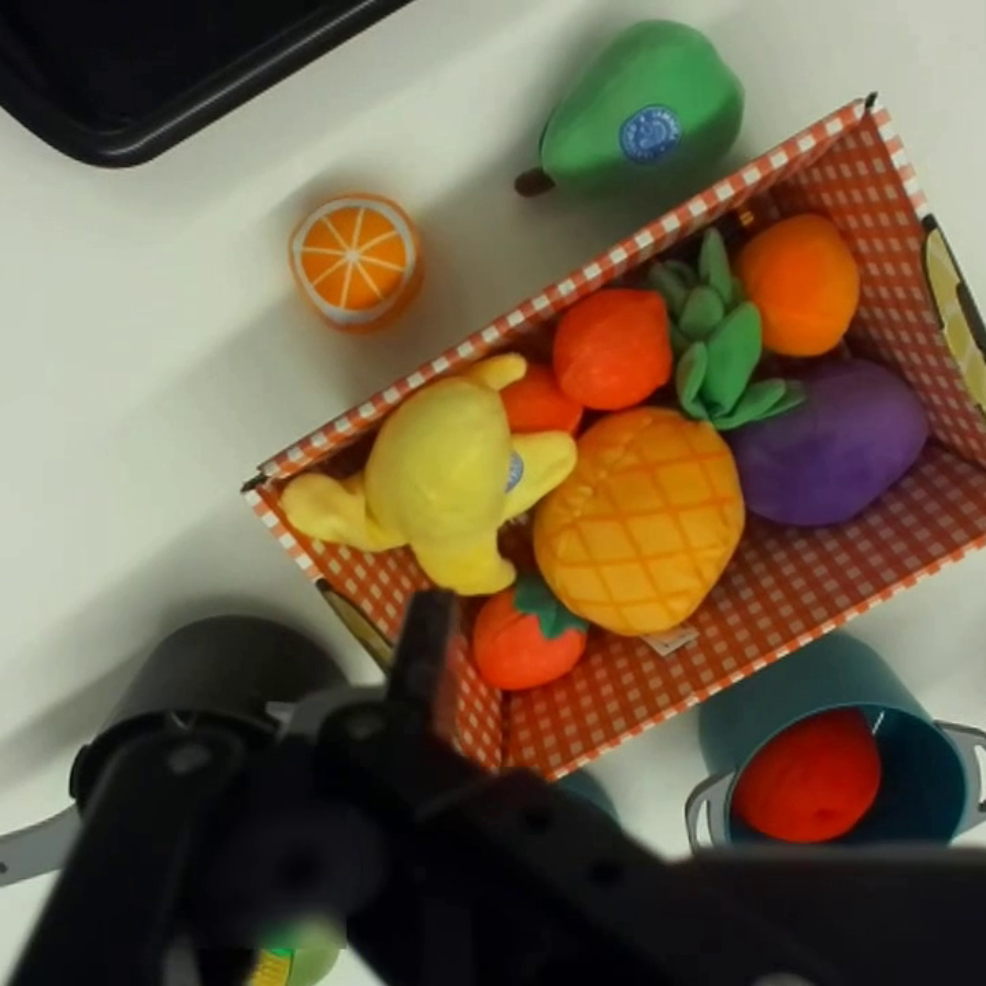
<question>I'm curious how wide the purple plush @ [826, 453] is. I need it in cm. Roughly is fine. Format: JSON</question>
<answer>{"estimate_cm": 5}</answer>
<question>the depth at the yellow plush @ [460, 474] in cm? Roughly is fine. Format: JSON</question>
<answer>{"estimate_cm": 36}</answer>
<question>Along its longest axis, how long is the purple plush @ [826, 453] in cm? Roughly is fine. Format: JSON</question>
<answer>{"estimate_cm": 8}</answer>
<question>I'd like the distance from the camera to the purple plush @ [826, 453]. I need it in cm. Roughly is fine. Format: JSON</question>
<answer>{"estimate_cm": 41}</answer>
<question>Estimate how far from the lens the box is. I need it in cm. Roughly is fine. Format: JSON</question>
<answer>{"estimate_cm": 43}</answer>
